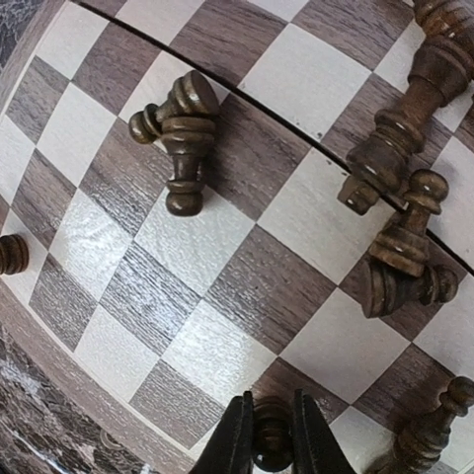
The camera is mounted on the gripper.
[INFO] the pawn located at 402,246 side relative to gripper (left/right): Right
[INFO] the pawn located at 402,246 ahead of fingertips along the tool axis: 0.009 m
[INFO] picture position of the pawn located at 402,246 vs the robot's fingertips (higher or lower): Higher
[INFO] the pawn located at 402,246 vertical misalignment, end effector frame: 0.051 m up
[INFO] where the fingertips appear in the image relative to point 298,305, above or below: Below
